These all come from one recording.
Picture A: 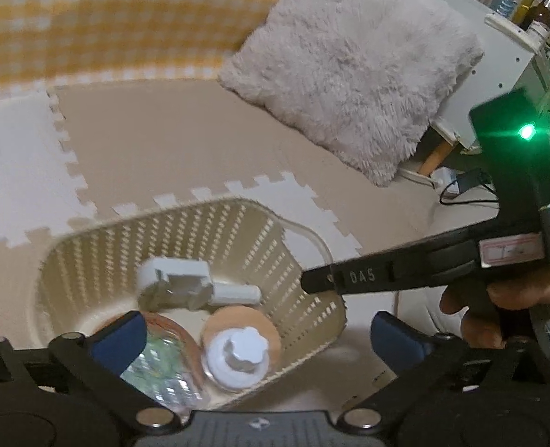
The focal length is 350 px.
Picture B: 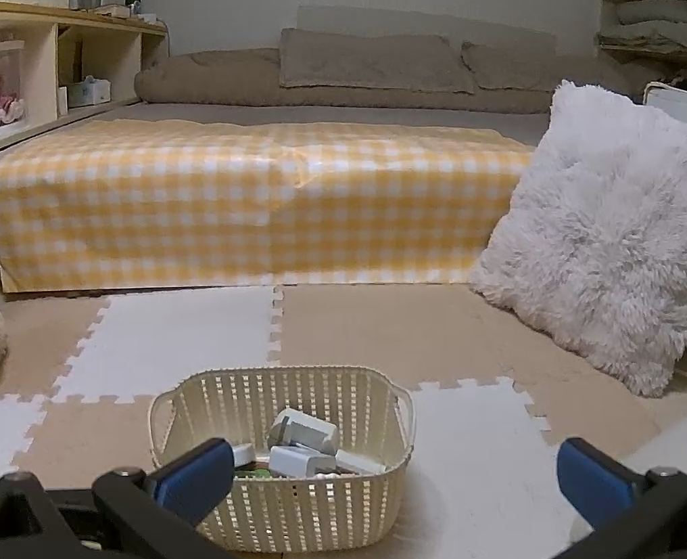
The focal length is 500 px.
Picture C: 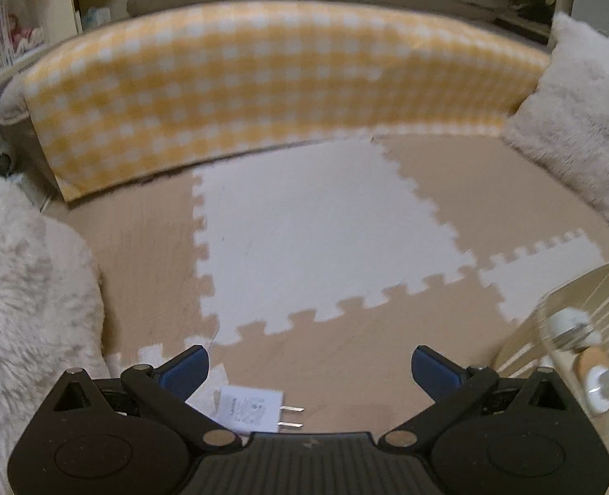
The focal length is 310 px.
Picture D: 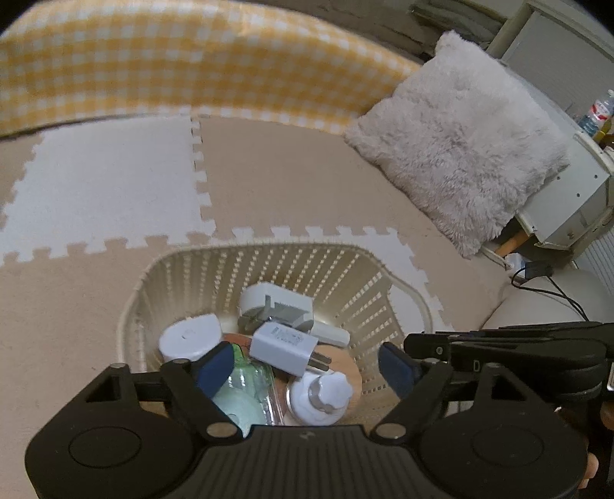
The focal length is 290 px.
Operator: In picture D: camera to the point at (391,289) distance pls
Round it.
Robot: 23 centimeters
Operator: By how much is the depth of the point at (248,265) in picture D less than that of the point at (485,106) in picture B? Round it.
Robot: 155 centimeters
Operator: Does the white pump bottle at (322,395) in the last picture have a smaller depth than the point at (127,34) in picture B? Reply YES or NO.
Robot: YES
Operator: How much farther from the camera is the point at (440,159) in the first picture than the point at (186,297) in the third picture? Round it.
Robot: 39 centimeters
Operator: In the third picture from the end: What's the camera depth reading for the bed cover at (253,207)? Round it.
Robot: 74 centimeters
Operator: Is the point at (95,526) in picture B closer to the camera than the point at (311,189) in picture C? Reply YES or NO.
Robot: YES
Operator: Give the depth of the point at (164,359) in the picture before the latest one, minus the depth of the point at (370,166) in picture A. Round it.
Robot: -33 centimeters
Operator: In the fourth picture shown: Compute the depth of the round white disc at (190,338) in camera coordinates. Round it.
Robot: 20 centimeters
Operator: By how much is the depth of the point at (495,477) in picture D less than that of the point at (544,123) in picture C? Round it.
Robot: 39 centimeters
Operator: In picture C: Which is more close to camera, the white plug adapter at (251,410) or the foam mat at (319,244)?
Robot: the white plug adapter
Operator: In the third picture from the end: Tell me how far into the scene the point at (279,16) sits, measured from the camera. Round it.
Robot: 191 centimeters
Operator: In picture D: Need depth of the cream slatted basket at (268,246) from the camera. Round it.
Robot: 20 centimeters
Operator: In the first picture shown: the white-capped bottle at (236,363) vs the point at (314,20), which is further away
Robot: the point at (314,20)
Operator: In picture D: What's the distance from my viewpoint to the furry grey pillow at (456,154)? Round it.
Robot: 42 centimeters
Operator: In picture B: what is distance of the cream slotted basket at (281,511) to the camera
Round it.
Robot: 32 centimeters
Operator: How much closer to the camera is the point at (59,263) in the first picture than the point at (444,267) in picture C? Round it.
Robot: 11 centimeters
